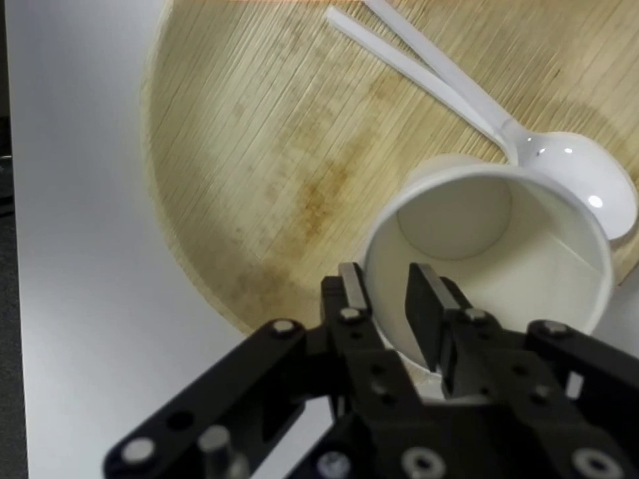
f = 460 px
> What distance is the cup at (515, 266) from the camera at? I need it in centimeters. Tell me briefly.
The depth of the cup at (515, 266) is 22.5cm.
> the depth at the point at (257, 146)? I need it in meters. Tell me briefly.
The range from the camera to the point at (257, 146) is 0.249m.
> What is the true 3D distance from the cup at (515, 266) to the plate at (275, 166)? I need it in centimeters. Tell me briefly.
The actual distance between the cup at (515, 266) and the plate at (275, 166) is close to 13.3cm.
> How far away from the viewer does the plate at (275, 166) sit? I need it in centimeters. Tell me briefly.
The plate at (275, 166) is at a depth of 25.2cm.
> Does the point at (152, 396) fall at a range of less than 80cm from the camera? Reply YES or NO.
YES
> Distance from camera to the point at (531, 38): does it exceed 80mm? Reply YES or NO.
YES
